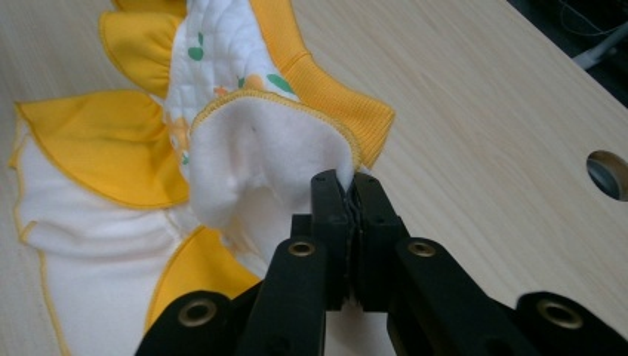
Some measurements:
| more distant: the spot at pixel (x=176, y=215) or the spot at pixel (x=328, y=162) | The spot at pixel (x=176, y=215) |
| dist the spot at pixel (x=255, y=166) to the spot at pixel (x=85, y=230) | 155mm |
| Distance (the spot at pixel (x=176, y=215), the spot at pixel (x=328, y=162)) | 147mm |
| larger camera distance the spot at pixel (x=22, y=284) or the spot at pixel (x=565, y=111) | The spot at pixel (x=565, y=111) |
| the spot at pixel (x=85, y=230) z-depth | 203mm |
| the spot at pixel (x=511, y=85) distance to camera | 319mm |
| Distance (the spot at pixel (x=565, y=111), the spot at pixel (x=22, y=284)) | 458mm |
